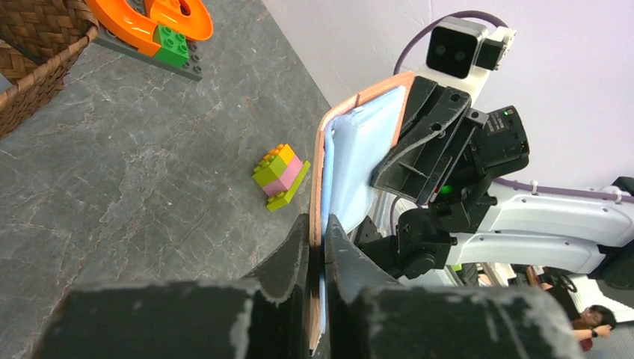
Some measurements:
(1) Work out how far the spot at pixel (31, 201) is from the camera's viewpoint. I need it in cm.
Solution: 21.5 cm.
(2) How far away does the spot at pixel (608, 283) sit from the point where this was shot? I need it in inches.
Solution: 16.7 in.
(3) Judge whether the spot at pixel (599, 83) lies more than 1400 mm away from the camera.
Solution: No.
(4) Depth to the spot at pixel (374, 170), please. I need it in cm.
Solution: 22.0 cm.
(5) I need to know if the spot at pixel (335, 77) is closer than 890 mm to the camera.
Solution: Yes.
